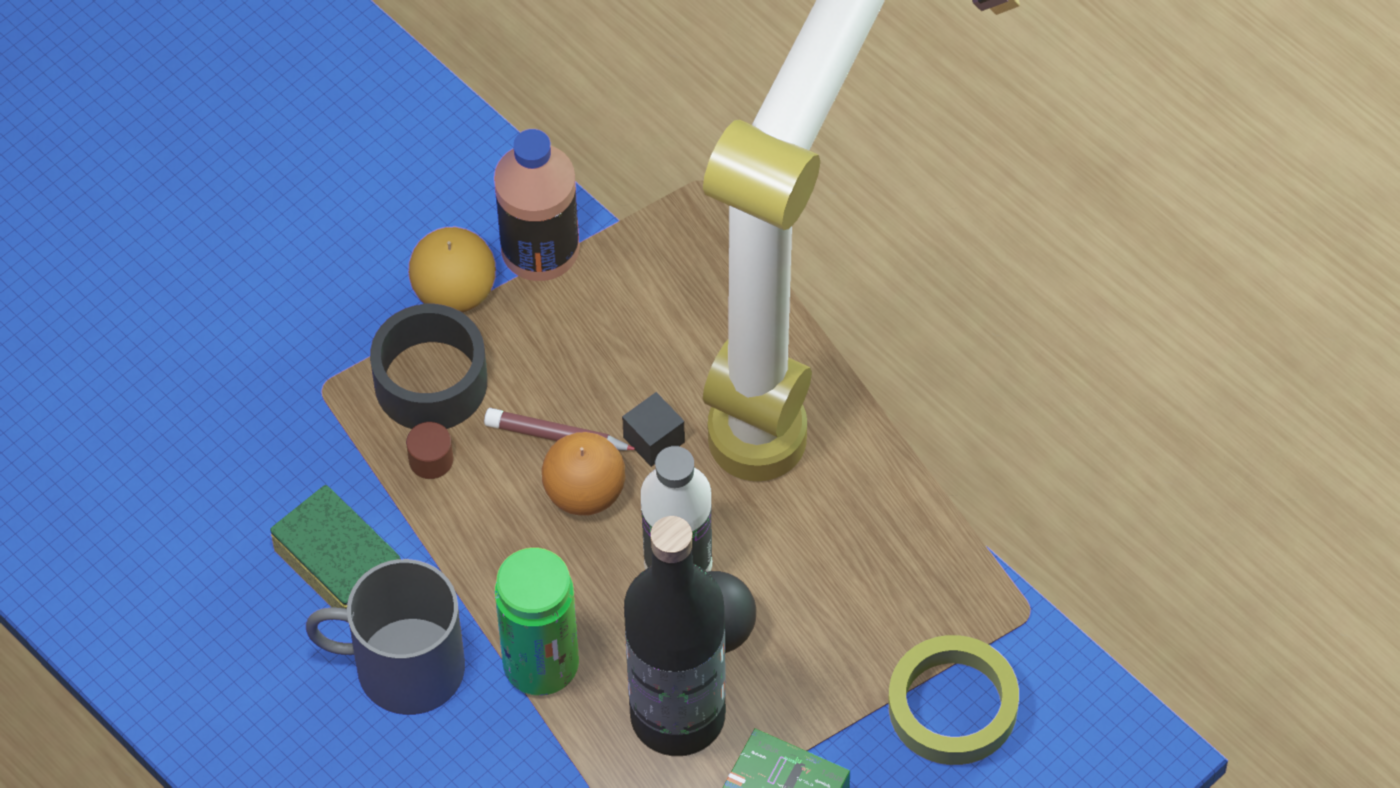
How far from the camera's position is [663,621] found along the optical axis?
343.6 cm

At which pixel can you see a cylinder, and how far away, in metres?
(429, 450), 3.716 metres

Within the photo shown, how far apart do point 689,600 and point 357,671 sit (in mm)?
342

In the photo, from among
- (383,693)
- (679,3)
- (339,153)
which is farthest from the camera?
(679,3)

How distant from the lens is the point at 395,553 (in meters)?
3.67

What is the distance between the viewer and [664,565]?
11.106ft

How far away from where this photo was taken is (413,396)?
3.72 meters

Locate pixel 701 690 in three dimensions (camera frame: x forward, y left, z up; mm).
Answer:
(3523, -1, -227)

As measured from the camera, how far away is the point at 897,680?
11.868ft

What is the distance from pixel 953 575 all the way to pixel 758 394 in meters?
0.22

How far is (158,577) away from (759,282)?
0.57 metres

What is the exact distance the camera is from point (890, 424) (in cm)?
376.0

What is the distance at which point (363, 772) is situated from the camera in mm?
3613

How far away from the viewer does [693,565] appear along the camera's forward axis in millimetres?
3437

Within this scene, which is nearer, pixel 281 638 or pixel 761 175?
pixel 761 175

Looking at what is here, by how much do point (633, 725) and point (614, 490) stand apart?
19.7 centimetres

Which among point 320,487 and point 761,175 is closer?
point 761,175

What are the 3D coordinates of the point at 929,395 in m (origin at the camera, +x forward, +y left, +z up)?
(4.841, -0.242, -0.002)
